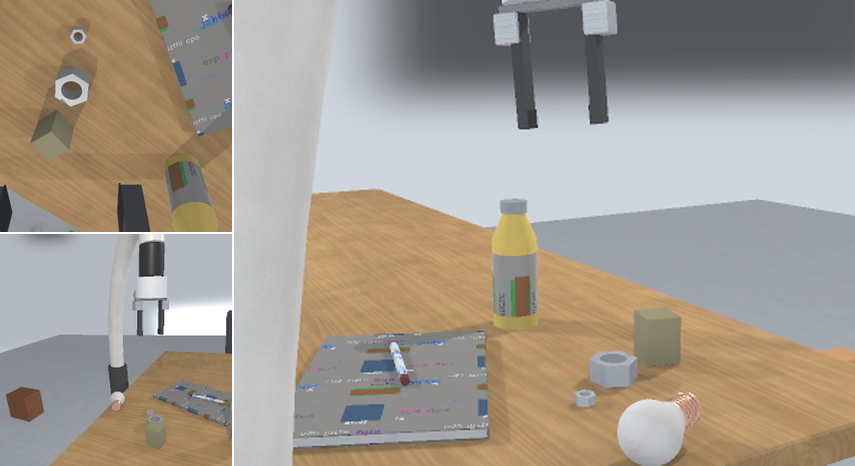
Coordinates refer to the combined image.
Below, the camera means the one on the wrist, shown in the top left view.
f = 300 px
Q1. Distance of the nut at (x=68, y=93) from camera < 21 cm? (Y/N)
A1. N

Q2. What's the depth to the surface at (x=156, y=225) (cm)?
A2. The surface at (x=156, y=225) is at a depth of 52.5 cm.

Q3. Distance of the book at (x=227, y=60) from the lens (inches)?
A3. In camera coordinates, the book at (x=227, y=60) has a depth of 13.5 in.

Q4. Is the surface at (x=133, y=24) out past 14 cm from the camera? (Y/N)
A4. Y

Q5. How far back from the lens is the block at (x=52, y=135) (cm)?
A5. The camera sees the block at (x=52, y=135) at a depth of 35.5 cm.

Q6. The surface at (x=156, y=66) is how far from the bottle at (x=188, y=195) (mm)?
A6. Straight-line distance, the bottle at (x=188, y=195) to the surface at (x=156, y=66): 159 mm.

